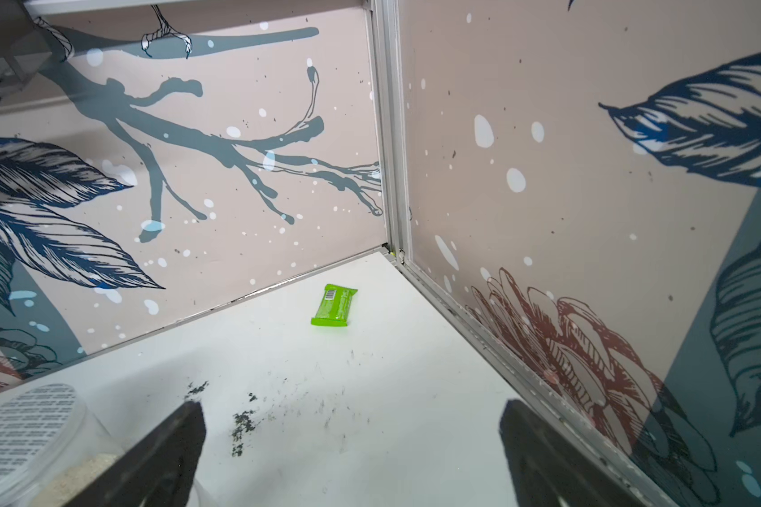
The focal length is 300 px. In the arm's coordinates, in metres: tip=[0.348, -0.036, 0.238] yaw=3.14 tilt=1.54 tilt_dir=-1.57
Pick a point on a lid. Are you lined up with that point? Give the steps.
Lid: pixel (9, 454)
Where the gripper would land if lowered vertically: below the image
Gap right in the image ≈ -0.258 m
Gap up in the image ≈ 0.059 m
Image right, in the arm's axes = (cos(yaw), sin(yaw)) = (cos(3.14), sin(3.14)) = (-1.000, 0.002)
Image up, in the arm's axes = (-sin(yaw), cos(yaw)) = (-0.002, -1.000)
Move = gap right · image right + gap up · image up = -0.258 · (-1.000, 0.002) + 0.059 · (-0.002, -1.000) = (0.258, -0.060) m
Target = tip + move = (0.348, -0.036) + (0.258, -0.060) = (0.606, -0.096) m
Distance to move = √(0.258² + (-0.060)²) = 0.265 m
Lined up (within 0.02 m)? 0.265 ≥ 0.02, so no
